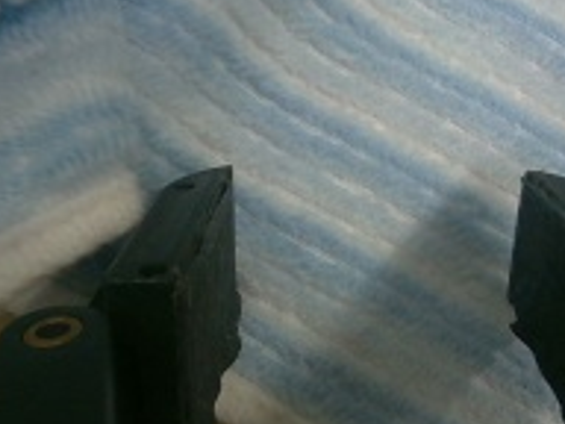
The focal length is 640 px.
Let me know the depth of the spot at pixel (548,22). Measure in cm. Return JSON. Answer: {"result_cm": 12.0}
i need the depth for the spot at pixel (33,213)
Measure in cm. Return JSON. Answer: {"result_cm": 9.9}
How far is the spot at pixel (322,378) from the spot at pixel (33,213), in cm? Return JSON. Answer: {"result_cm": 5.4}
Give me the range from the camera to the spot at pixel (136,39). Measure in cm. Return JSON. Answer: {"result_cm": 10.7}
